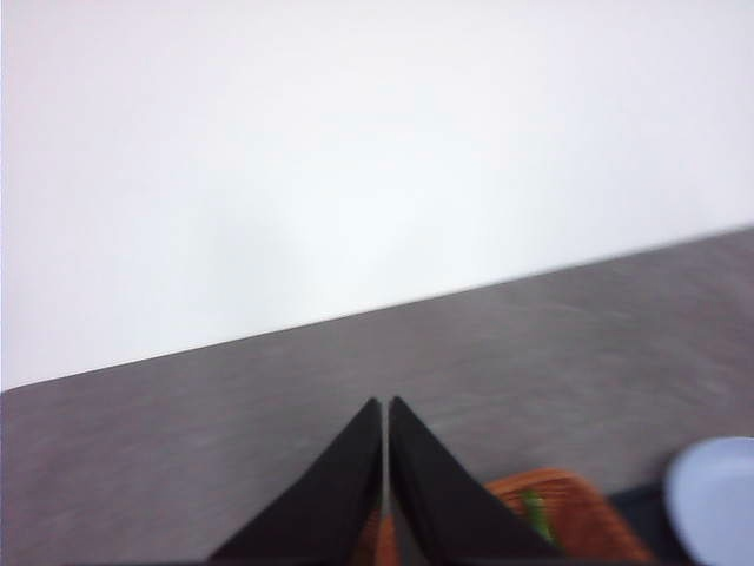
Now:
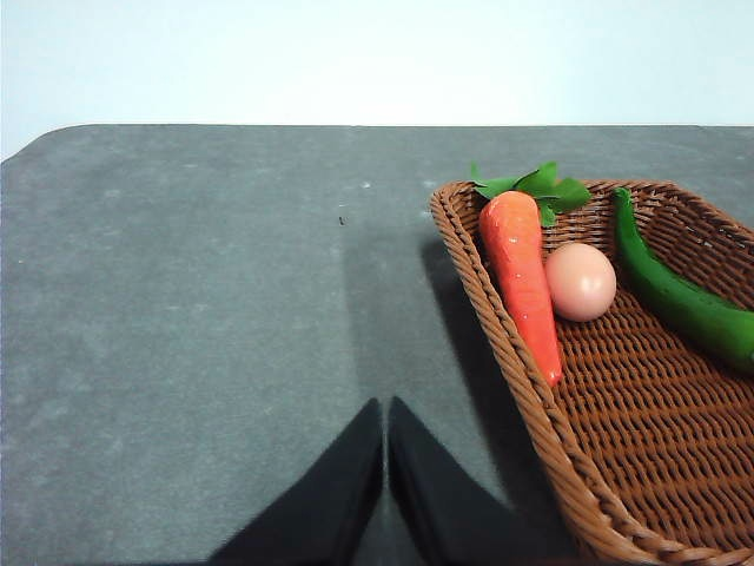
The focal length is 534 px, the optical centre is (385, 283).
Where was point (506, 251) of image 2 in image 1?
out of view
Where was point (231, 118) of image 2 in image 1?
[135, 357]
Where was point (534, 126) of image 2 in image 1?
[427, 299]
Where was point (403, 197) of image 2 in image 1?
hidden
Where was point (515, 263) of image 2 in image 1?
out of view
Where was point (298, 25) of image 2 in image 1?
[188, 272]
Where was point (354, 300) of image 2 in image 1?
out of view
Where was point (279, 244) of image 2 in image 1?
out of view
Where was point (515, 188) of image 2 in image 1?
hidden
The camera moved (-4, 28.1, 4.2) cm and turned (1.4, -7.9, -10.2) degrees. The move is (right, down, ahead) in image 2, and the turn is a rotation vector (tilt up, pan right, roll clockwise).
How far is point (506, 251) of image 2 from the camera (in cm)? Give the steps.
Same point in image 1: out of view, so can't triangulate
Estimated depth ≈ 33.3 cm
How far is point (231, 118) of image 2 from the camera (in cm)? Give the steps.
Same point in image 1: (135, 357)
Lens distortion: small
With the camera's turn undone = (135, 357) rotated by (-1.4, 7.9, 10.2) degrees = (209, 329)
Disparity in y = 329 - 118 = 211 px
Pixels from centre = 329 - 283 = 46 px
Depth = (focal length × move down - pixels from centre × move ahead) / disparity = (534 × 28.1 - 46 × 4.2) / 211 = (15005.4 - 193.2) / 211 = 14812.2 / 211 = 70.2 cm
